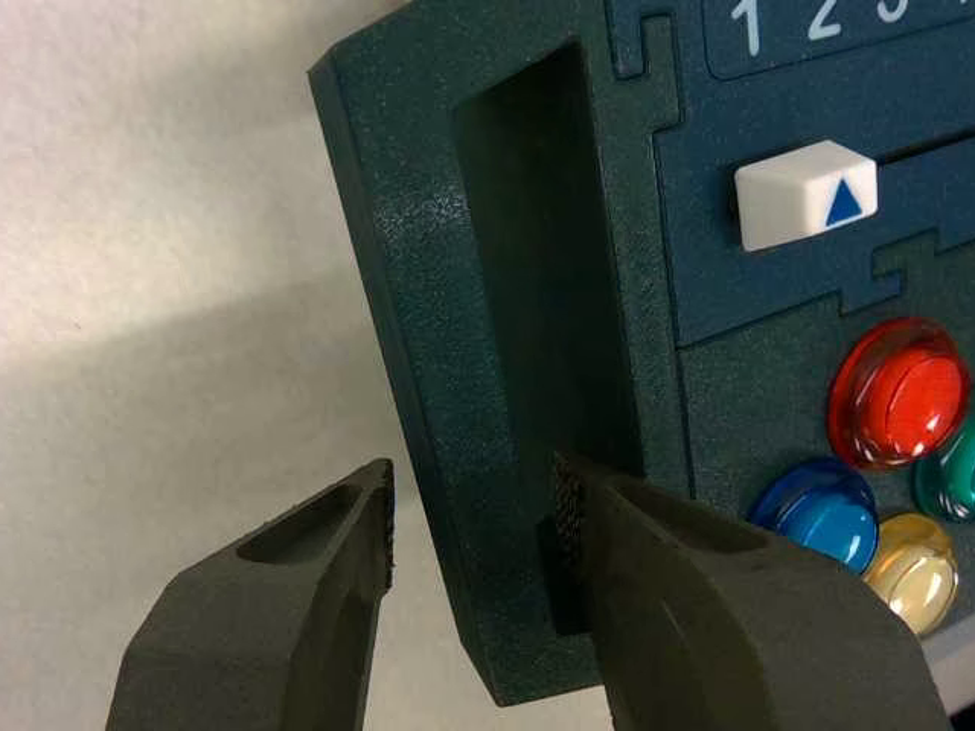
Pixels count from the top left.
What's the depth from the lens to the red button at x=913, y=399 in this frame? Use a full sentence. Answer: The estimated depth of the red button at x=913, y=399 from the camera is 12.6 centimeters.
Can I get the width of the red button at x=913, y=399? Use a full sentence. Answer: A gripper closing on the red button at x=913, y=399 needs an opening of about 2.8 centimeters.
